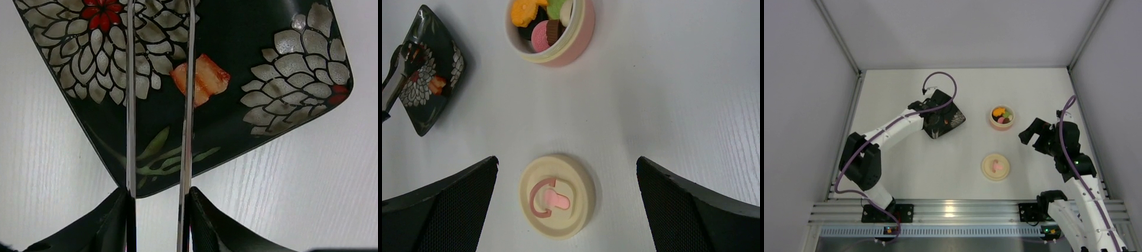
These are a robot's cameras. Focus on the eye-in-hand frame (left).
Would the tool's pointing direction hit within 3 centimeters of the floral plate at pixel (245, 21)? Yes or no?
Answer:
no
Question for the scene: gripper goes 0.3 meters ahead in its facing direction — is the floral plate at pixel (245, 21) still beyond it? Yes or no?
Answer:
no
